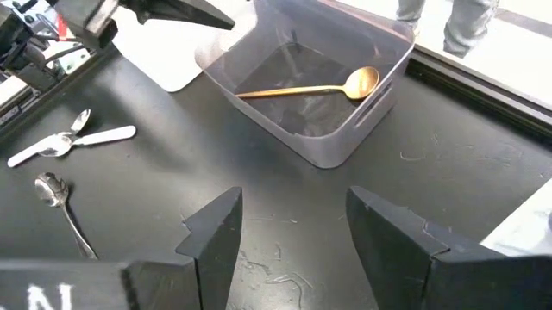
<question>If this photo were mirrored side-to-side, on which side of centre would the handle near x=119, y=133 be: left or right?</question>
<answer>Right.</answer>
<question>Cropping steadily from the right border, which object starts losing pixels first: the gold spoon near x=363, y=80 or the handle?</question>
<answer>The gold spoon.</answer>
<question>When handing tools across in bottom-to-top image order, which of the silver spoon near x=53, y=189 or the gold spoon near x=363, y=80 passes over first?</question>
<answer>The silver spoon.</answer>
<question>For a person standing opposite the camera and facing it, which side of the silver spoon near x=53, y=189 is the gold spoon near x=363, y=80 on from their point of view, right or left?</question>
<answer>Left.</answer>
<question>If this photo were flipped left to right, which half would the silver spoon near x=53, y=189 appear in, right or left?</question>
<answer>Right.</answer>
